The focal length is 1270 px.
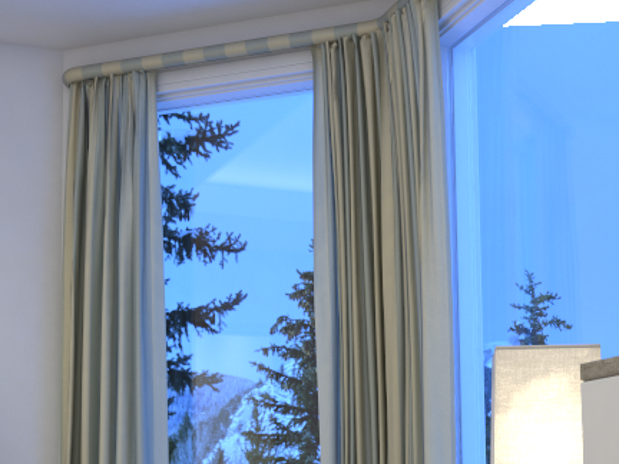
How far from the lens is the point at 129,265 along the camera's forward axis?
4162 mm

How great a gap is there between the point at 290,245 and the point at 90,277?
660mm

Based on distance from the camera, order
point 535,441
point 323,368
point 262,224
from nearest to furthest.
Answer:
point 535,441, point 323,368, point 262,224

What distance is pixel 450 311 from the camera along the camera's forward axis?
11.4ft

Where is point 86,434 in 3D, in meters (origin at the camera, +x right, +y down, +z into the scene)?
(-0.71, 0.65, 4.09)

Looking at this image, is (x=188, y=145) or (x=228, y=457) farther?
(x=188, y=145)

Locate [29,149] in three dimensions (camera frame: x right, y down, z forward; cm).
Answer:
(-93, -27, 440)

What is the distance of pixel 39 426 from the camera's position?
4.22 metres

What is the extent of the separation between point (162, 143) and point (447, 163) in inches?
43.2

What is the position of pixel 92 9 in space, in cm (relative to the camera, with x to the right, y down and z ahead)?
(-68, -69, 416)

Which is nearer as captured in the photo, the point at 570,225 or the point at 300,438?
the point at 570,225

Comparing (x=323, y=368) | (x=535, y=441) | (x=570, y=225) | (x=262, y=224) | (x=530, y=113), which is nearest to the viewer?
(x=535, y=441)

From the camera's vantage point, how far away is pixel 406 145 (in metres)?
3.72

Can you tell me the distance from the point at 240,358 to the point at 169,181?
664 millimetres

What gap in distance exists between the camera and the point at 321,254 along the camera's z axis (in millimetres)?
3901

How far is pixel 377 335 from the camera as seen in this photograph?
3.78 metres

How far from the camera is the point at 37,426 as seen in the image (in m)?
4.21

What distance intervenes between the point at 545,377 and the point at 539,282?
100cm

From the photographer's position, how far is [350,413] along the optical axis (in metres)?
3.77

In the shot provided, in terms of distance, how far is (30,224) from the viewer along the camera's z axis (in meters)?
4.35

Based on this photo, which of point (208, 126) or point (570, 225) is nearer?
point (570, 225)

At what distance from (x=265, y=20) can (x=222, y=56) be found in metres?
0.19

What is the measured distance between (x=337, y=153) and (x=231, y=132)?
1.56 feet
